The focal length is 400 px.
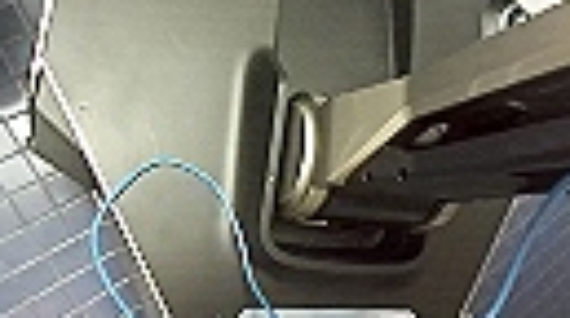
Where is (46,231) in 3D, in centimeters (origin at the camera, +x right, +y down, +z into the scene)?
(-38.9, 11.9, 61.9)

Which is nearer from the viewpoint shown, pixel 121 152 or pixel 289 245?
pixel 121 152

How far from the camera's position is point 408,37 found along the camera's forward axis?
540mm

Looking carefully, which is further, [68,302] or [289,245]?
[68,302]

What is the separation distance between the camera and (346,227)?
1.568 ft

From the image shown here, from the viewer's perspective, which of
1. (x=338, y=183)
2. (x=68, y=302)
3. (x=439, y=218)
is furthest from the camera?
(x=68, y=302)

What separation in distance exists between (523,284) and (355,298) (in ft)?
2.661

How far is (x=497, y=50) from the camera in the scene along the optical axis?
0.221 m

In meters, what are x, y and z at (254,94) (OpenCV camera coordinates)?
(-0.032, -0.065, 0.408)

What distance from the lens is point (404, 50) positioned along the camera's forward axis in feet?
1.777

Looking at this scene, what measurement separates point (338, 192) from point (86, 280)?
1.674ft

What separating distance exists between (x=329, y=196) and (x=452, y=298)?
257 mm

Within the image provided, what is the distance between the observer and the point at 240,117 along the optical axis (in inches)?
15.99

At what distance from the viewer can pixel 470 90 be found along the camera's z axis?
0.761ft

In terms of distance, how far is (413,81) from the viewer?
275 mm

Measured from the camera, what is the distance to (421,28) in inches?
21.28

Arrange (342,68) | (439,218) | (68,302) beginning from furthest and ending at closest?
(68,302)
(342,68)
(439,218)

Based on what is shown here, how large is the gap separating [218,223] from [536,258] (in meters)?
0.993

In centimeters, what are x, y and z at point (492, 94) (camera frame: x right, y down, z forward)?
(11.3, -3.5, 22.5)

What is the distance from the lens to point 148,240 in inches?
13.90

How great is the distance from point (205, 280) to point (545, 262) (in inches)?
40.66

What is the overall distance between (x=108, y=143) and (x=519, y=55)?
316 millimetres

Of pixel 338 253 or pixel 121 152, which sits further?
pixel 338 253
